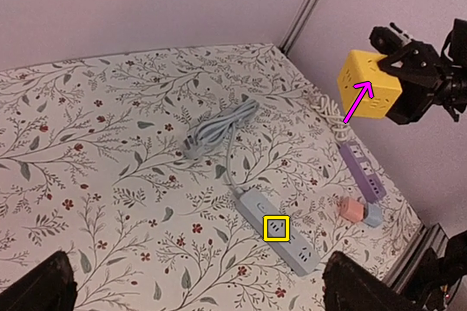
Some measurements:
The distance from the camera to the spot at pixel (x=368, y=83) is 29.1 cm.
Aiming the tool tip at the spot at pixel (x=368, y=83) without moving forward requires 18.9 cm to the right and 0.3 cm up.
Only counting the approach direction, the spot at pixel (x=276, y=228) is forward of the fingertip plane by 26.9 cm.
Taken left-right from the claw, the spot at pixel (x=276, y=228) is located 12.5 cm to the right.
